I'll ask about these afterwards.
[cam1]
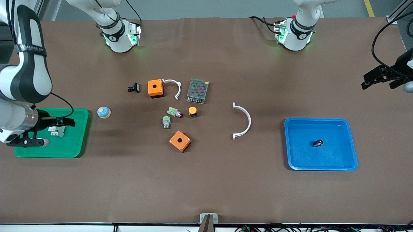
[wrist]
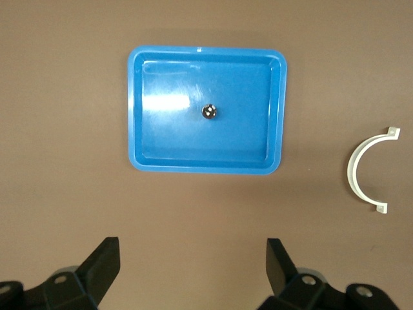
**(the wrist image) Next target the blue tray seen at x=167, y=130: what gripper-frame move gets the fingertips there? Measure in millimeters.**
left: 83 millimetres, up: 89 millimetres and forward: 410 millimetres

